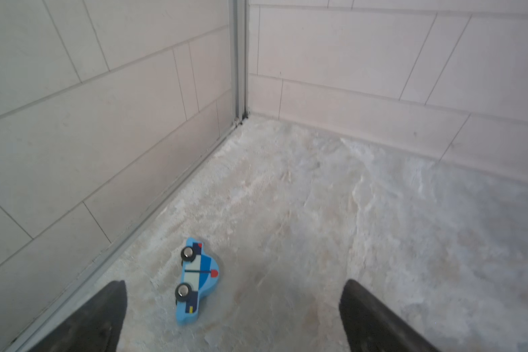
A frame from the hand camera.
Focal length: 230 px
Question: need width of the blue toy car
Measure in centimeters. Number only.
Answer: 3.6

Question: Give me the depth of the blue toy car. Measure in centimeters. Number only.
Answer: 22.6

